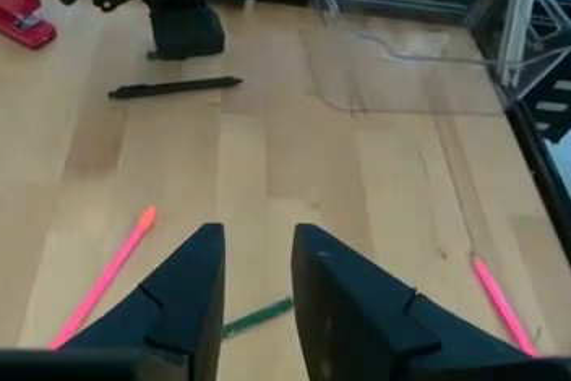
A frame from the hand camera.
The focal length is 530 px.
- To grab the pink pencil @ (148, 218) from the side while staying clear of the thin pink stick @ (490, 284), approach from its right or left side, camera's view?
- left
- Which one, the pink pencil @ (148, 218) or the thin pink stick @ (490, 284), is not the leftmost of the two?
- the thin pink stick
